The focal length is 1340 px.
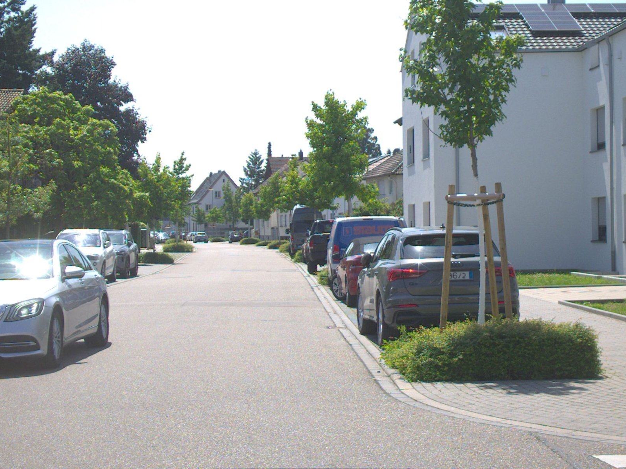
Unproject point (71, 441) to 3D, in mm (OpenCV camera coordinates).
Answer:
(-1754, 1500, 9740)

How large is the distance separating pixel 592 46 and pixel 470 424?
116ft

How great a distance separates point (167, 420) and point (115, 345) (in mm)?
7779

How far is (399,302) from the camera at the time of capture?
1696 cm

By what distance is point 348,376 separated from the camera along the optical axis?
1444 centimetres

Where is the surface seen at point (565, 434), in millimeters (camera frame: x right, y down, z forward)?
(1925, 1519, 10232)

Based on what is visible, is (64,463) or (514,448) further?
(514,448)

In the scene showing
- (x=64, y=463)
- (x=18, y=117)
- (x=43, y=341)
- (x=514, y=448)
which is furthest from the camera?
(x=18, y=117)

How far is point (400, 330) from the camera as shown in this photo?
56.7ft

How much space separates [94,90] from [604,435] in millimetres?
70188

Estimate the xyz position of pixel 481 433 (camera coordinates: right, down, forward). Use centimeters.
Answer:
(128, 150, 1021)

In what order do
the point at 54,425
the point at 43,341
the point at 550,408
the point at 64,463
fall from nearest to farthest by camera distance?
the point at 64,463 < the point at 54,425 < the point at 550,408 < the point at 43,341

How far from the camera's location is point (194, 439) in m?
9.87

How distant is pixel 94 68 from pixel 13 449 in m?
71.0

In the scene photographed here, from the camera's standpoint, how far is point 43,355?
1499cm

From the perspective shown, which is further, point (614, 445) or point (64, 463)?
point (614, 445)

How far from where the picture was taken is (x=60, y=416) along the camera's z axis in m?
11.2

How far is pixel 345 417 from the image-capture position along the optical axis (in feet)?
36.7

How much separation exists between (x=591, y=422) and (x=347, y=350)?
24.5 ft

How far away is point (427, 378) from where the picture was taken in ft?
44.3

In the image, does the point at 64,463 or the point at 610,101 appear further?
the point at 610,101

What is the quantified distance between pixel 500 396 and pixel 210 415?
9.40 feet

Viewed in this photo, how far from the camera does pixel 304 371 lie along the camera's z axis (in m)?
15.0
